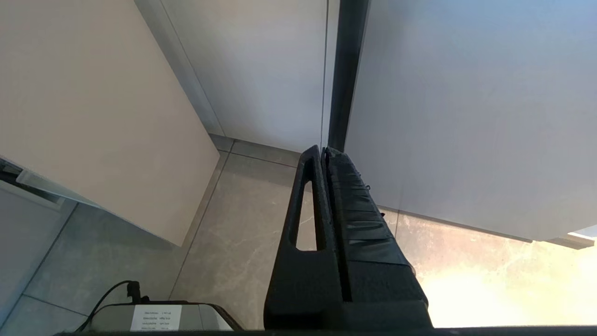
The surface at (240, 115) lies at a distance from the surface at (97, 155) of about 38.1 cm.
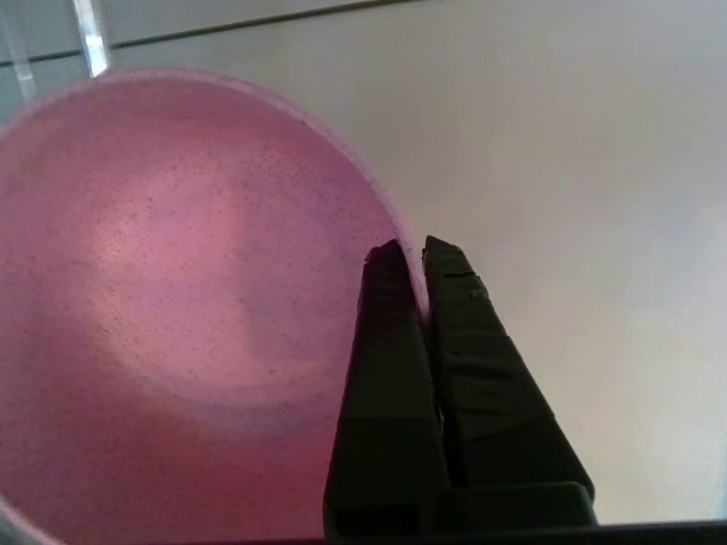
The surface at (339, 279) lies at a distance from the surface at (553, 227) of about 9.3 cm.
